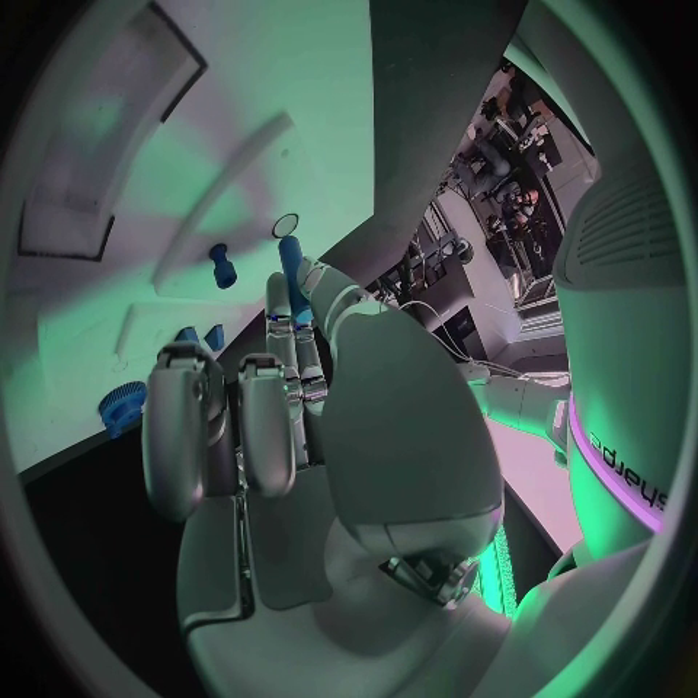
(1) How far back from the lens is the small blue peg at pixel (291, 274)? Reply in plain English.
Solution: Seen from the camera, the small blue peg at pixel (291, 274) lies at a depth of 127 millimetres.
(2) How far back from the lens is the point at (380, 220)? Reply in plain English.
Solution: Seen from the camera, the point at (380, 220) lies at a depth of 247 millimetres.
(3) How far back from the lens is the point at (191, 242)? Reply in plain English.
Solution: Seen from the camera, the point at (191, 242) lies at a depth of 81 millimetres.
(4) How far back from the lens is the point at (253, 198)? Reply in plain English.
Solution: Seen from the camera, the point at (253, 198) lies at a depth of 89 millimetres.
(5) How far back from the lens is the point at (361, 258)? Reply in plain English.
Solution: Seen from the camera, the point at (361, 258) lies at a depth of 339 millimetres.
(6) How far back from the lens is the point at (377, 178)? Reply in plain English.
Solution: Seen from the camera, the point at (377, 178) lies at a depth of 154 millimetres.
